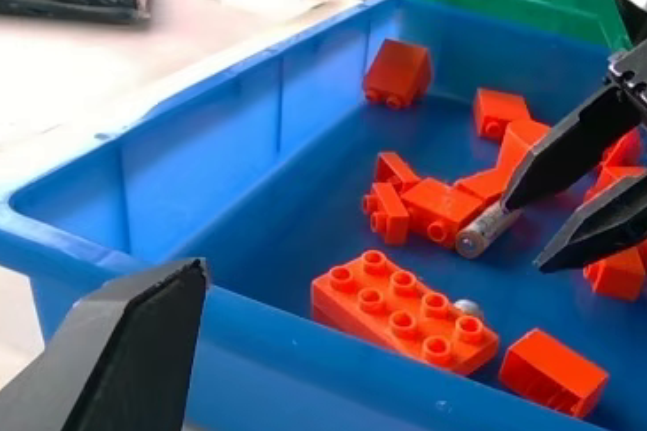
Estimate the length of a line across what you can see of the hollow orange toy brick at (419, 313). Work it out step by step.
Actual size ≈ 6.6 cm
Opposite edges: (321, 276), (496, 343)
Apparent size = √((496 - 321)² + (343 - 276)²) = 187 px
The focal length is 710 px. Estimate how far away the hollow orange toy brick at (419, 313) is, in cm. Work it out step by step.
Depth = focal length · actual size / apparent size = 710 · 6.6 / 187 = 25.1 cm
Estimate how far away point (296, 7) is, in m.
0.60
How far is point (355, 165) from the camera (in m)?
0.36
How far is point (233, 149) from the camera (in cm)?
29.2
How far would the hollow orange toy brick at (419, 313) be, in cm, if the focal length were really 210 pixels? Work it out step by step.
Depth = focal length · actual size / apparent size = 210 · 6.6 / 187 = 7.4 cm
